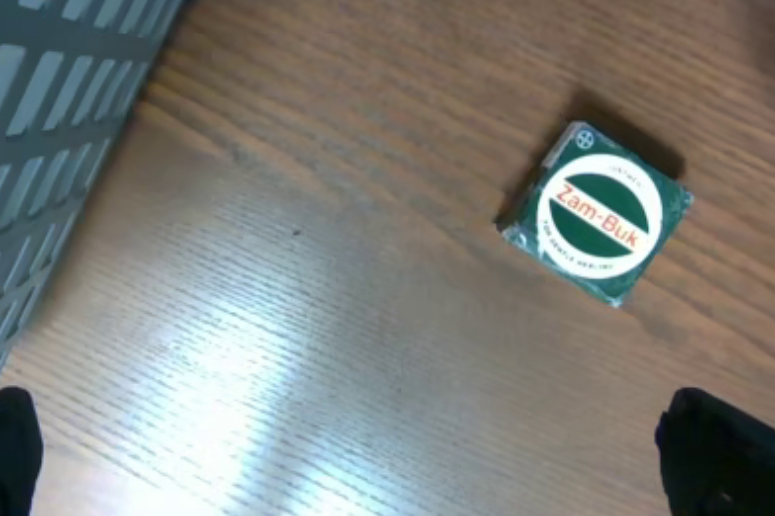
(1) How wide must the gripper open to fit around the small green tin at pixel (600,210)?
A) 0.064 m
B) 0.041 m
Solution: A)
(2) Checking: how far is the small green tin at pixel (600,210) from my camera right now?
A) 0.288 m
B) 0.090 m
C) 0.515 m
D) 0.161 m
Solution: A)
